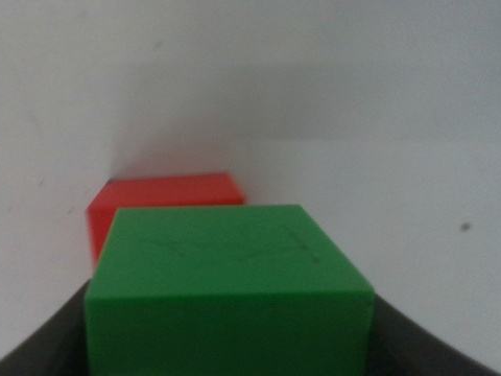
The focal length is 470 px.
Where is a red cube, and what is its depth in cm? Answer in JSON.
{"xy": [200, 184], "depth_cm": 18.9}
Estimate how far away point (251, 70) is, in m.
0.193
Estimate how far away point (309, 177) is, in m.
0.204
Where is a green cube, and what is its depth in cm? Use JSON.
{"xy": [229, 294], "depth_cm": 8.8}
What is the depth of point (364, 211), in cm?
20.8
